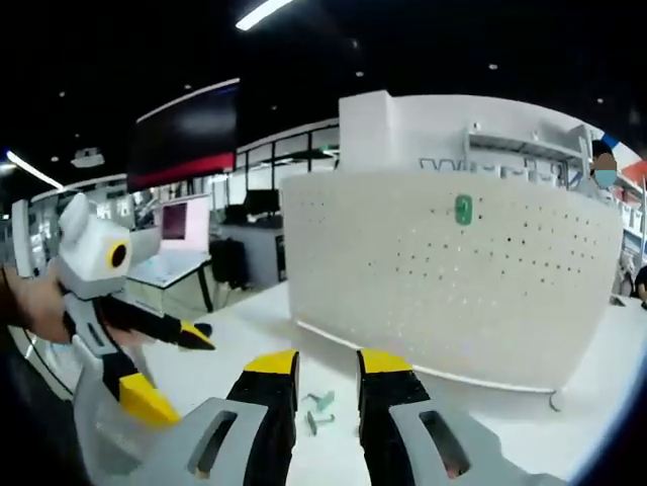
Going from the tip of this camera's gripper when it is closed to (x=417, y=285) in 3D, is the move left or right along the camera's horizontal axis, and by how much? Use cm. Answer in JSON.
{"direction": "right", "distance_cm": 13.8}

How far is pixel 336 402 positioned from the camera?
0.972ft

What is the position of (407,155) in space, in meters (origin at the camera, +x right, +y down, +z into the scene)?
(1.054, -1.243, 2.467)

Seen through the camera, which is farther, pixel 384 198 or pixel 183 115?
pixel 183 115

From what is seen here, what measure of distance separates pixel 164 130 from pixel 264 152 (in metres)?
4.49

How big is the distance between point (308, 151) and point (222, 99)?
3.62 m

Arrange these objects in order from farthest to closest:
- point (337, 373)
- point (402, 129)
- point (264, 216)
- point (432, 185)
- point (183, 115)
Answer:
point (264, 216)
point (402, 129)
point (183, 115)
point (337, 373)
point (432, 185)

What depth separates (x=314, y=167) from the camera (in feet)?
12.71

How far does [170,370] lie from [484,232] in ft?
2.07

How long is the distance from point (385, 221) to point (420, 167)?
8.382 ft

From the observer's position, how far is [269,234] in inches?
91.95

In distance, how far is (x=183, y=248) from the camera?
0.73 m

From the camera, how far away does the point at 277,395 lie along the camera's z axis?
62mm

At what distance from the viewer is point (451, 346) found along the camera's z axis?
309 millimetres

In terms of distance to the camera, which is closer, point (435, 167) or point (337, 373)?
point (337, 373)

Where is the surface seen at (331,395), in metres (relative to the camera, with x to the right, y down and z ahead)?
(0.006, 0.243, 0.301)

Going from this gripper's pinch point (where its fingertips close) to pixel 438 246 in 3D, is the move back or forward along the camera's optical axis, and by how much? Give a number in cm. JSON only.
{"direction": "forward", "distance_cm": 17.0}

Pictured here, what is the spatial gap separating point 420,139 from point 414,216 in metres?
2.66

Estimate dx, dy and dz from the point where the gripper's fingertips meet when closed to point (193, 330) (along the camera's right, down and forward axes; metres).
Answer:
(-0.158, 0.032, 0.063)

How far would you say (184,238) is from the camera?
73.1 cm

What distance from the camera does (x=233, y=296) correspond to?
7.739ft

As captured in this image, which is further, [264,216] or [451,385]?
[264,216]

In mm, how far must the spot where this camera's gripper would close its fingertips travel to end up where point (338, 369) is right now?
309

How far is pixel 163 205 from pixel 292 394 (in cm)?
104.6

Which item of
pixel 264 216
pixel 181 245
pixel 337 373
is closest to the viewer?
pixel 337 373

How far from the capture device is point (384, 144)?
238.8 centimetres

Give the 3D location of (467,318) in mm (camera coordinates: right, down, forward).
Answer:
(231, 111, 285)
